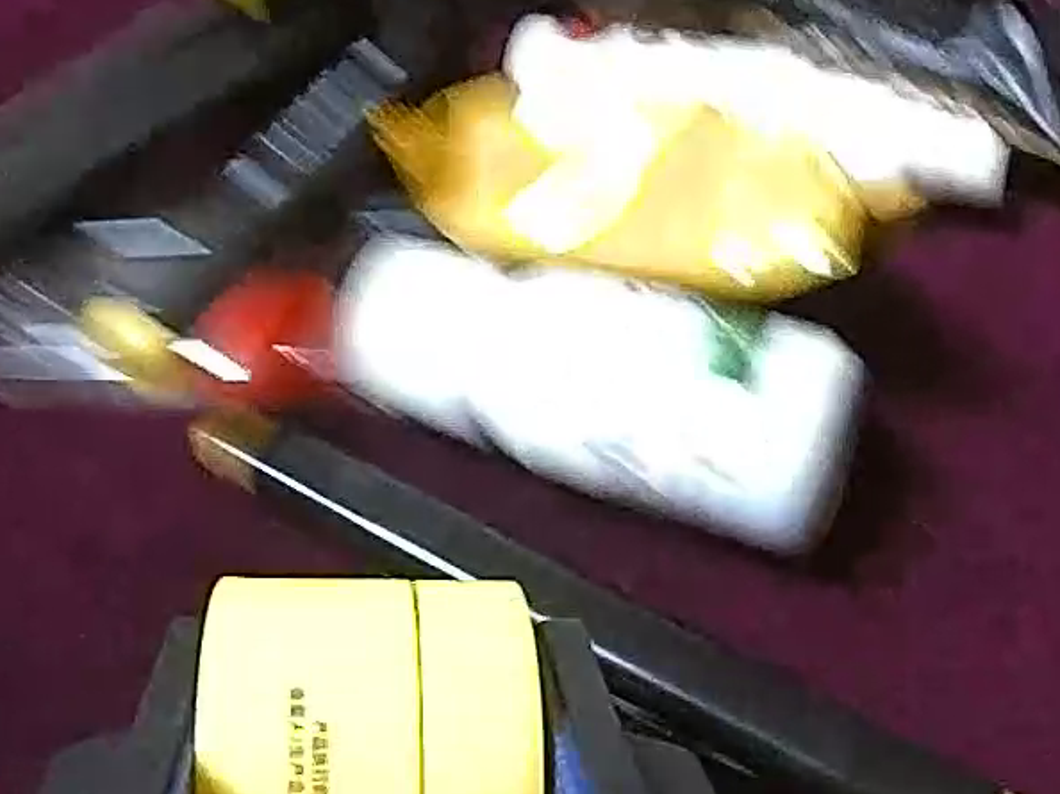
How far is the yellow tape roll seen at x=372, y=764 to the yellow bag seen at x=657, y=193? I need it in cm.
I get 10.1 centimeters.
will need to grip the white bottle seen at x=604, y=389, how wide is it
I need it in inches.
Roughly 1.3 inches.
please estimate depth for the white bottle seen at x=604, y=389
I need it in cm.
The depth is 16.2 centimeters.
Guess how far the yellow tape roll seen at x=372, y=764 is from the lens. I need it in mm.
It's 98 millimeters away.
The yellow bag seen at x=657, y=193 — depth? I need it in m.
It's 0.163 meters away.
